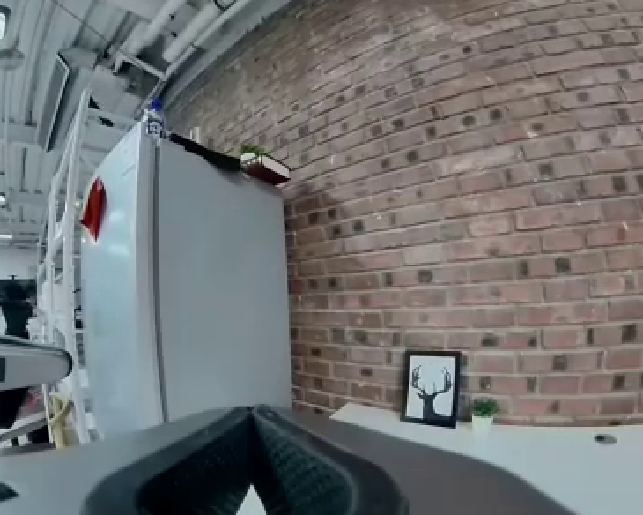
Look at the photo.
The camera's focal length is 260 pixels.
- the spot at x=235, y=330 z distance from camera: 26.4 in
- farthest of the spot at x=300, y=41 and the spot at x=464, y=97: the spot at x=300, y=41
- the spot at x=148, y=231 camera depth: 18.6 in
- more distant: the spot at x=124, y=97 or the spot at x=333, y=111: the spot at x=124, y=97
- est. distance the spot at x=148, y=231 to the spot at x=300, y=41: 43.3 in
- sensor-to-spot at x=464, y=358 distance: 27.3 in
